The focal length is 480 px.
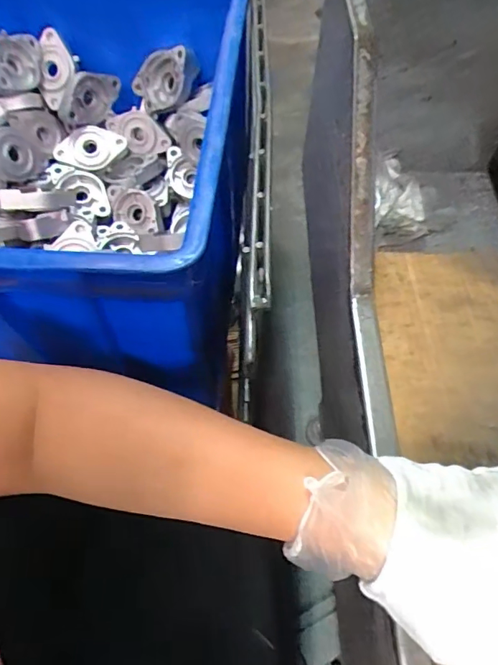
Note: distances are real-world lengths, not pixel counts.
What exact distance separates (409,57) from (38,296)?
466 millimetres

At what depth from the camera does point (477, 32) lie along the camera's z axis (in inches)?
20.08

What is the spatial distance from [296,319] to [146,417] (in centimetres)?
109.9

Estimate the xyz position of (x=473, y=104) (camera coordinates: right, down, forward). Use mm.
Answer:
(272, -276, 580)

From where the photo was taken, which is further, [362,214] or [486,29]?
[486,29]

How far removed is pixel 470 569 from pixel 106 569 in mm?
458

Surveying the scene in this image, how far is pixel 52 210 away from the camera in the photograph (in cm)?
58.5

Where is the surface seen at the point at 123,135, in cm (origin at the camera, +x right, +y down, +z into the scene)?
(-18.8, -29.4, 71.3)

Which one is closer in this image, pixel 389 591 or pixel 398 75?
pixel 389 591

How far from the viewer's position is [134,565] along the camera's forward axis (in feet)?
1.826

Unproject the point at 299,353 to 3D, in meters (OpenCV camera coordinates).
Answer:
(0.146, 0.061, 1.381)

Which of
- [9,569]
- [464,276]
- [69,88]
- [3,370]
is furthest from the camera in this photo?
[69,88]

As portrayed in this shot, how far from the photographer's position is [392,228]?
0.547 metres

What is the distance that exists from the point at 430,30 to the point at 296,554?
1.774 feet

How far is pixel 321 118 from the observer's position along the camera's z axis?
475 millimetres

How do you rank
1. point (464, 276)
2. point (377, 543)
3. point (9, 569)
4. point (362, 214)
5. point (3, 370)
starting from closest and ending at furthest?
point (377, 543), point (3, 370), point (362, 214), point (464, 276), point (9, 569)

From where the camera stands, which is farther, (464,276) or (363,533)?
(464,276)

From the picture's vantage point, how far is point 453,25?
0.506 metres

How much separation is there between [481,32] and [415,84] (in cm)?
7.8

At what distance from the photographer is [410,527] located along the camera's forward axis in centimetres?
22.1

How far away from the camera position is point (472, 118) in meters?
0.595

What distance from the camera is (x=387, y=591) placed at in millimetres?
221

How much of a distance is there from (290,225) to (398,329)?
1.177m
